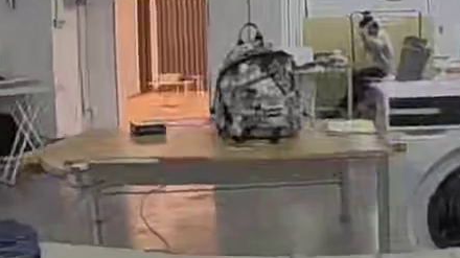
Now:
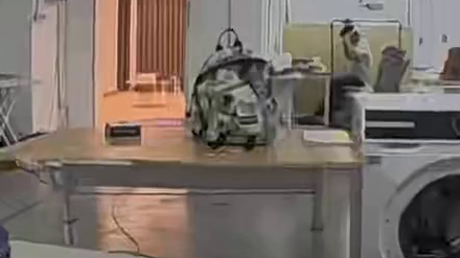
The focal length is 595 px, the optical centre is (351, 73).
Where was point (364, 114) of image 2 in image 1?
[387, 103]
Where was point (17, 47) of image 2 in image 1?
[38, 53]
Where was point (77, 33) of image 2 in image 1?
[98, 37]
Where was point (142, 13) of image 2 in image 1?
[161, 14]
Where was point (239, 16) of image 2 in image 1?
[259, 11]
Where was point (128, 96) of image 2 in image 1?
[151, 97]
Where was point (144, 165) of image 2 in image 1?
[171, 163]
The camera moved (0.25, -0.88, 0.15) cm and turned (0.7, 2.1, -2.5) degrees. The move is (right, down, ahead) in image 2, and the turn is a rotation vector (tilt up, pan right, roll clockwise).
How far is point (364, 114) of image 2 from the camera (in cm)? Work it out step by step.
Match in image 1: (387, 103)
Lens distortion: small
Without the rotation = (387, 103) rotated by (-0.7, -2.1, 2.5) degrees = (364, 111)
Shift in y = 111 - 114 = -3 px, too small to triangulate
Estimated depth ≈ 170.6 cm
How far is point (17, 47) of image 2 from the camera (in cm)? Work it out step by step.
Match in image 1: (38, 53)
Lens distortion: too large to triangulate
Estimated depth ≈ 561.1 cm
